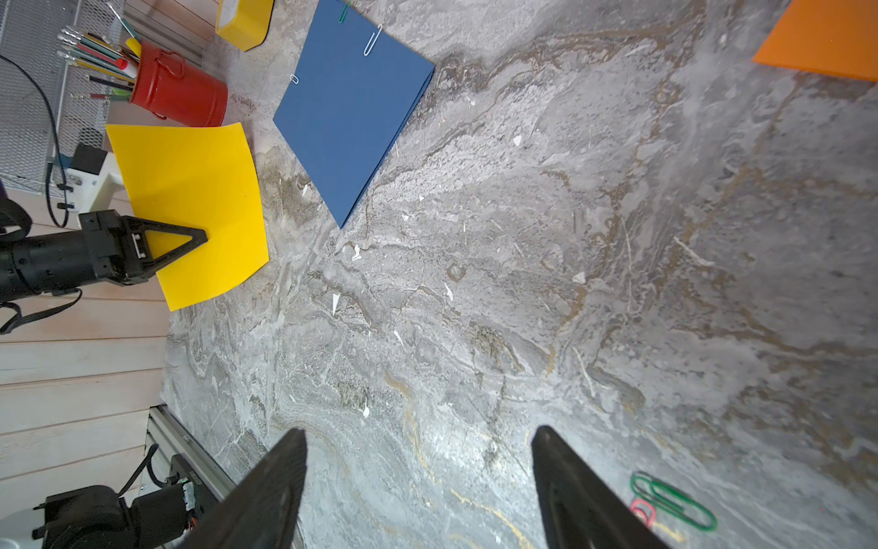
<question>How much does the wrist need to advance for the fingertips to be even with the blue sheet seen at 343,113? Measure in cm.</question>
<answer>27.7</answer>
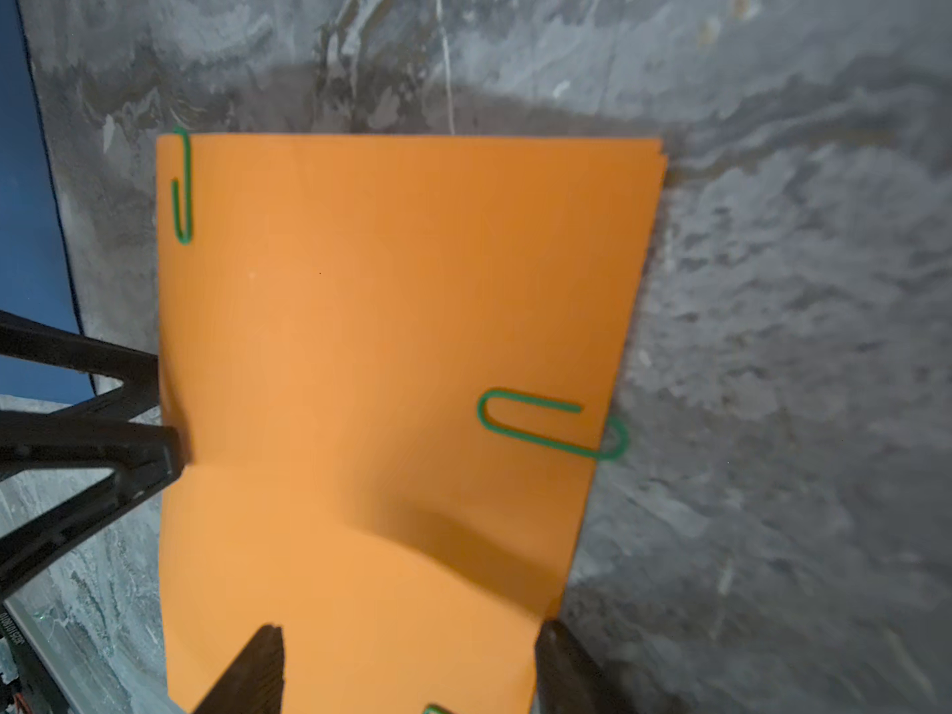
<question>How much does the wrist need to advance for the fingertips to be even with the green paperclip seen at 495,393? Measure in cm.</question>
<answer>1.6</answer>
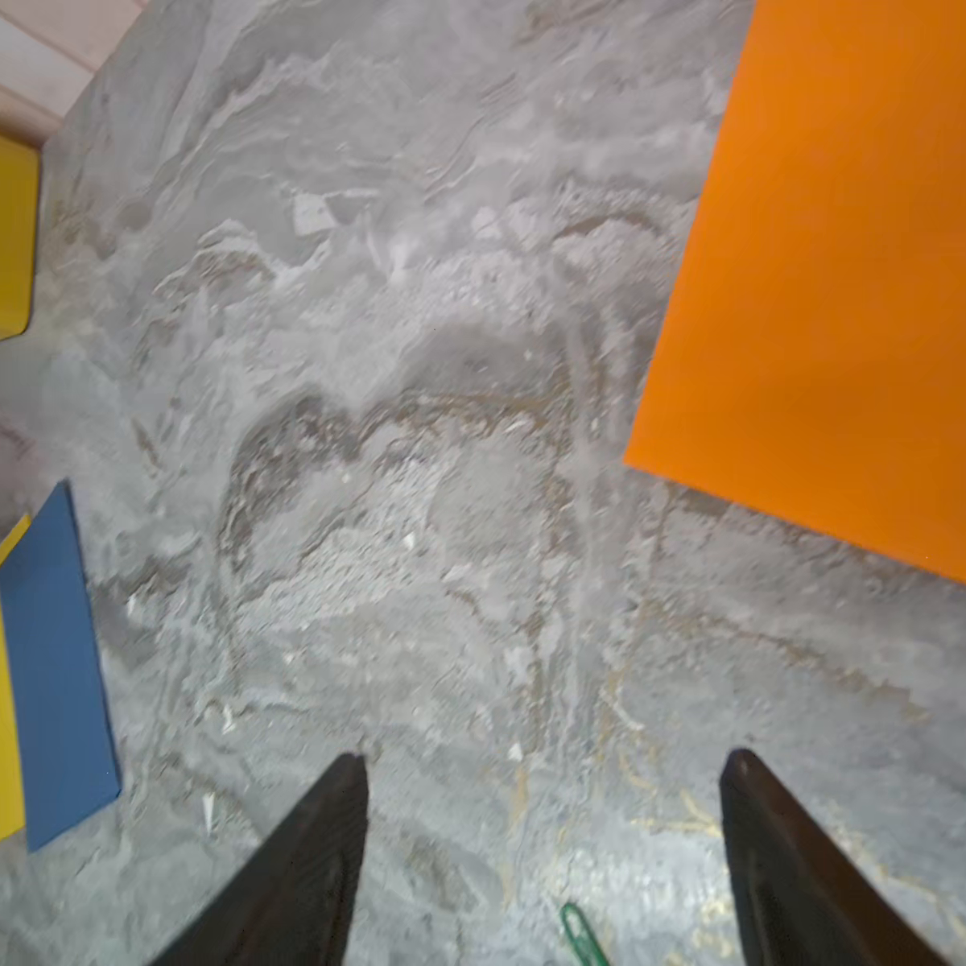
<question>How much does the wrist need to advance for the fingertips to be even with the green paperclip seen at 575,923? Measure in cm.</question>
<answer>3.6</answer>
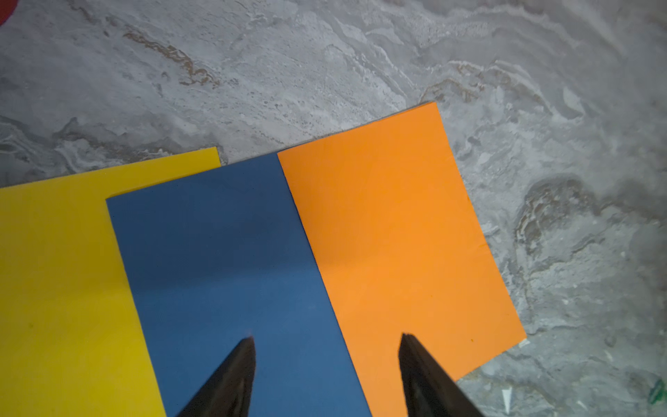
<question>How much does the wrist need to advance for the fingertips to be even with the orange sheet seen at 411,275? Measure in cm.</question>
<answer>8.6</answer>
